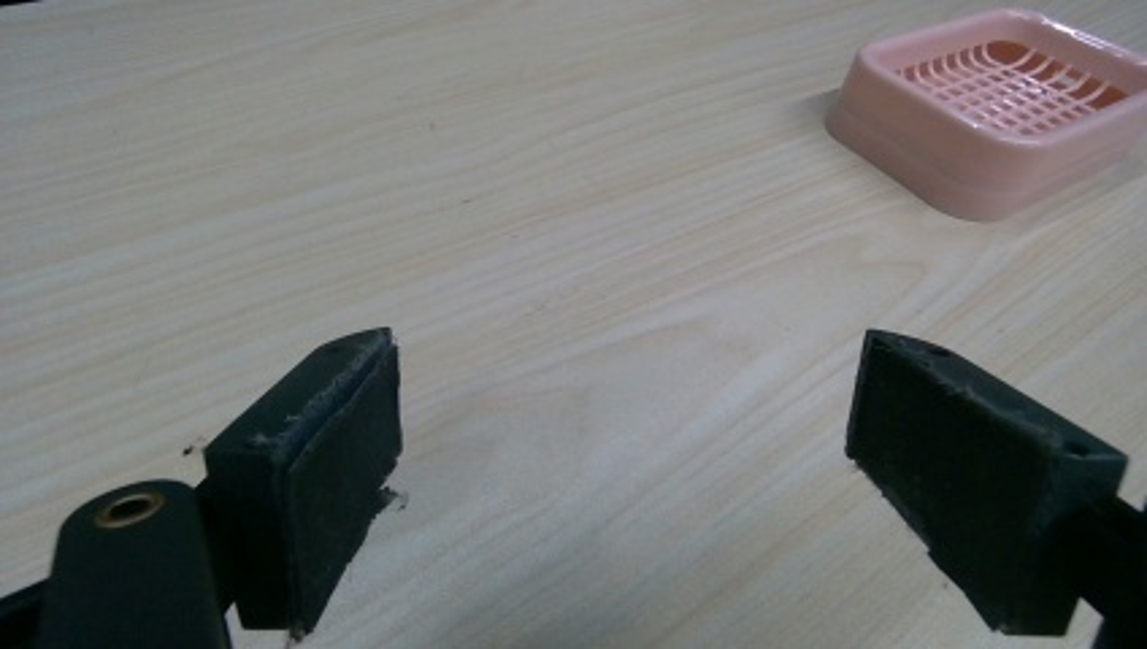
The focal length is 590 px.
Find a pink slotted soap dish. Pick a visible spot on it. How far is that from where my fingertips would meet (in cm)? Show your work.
Where the fingertips would meet: pixel (623, 363), depth ≈ 11.4 cm
Pink slotted soap dish: pixel (994, 106), depth ≈ 25.3 cm
Ahead = object depth - fingertip depth = 25.3 - 11.4 = 13.9 cm
Right of the fingertips ≈ 17.3 cm
Down from the fingertips ≈ -10.3 cm
Distance = sqrt(ahead^2 + right^2 + down^2) = sqrt(13.9^2 + 17.3^2 + (-10.3)^2) = 24.5 cm
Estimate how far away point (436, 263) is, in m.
0.20
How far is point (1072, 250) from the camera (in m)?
0.22
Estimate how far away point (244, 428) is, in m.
0.07
